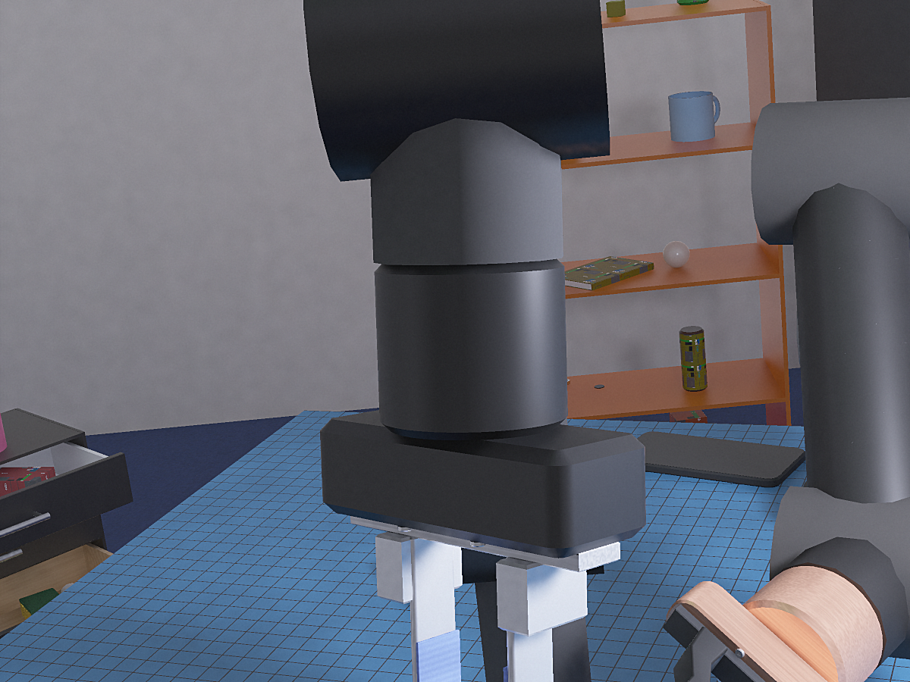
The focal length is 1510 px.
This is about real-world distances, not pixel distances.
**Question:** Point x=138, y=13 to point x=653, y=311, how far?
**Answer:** Roughly 158 cm.

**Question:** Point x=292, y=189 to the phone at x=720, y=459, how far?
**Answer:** Roughly 285 cm.

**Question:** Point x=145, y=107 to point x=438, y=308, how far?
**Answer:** Roughly 368 cm.

